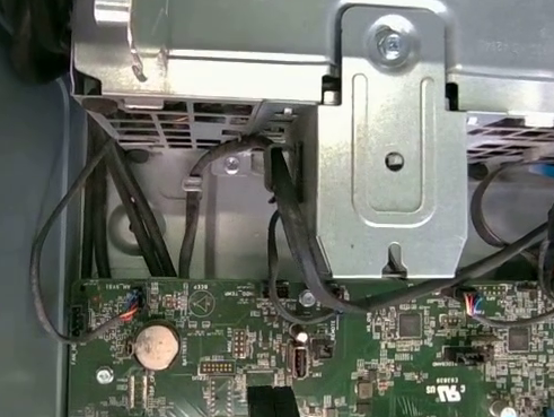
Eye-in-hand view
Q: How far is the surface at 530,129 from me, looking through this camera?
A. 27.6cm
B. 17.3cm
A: B.
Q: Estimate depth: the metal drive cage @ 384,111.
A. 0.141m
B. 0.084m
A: A.
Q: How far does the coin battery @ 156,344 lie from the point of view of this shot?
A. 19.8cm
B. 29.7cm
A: A.
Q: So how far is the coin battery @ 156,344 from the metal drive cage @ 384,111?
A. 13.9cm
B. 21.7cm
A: A.
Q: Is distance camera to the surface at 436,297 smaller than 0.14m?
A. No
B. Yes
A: A.
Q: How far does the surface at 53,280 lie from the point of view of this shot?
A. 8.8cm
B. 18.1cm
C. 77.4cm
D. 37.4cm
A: B.
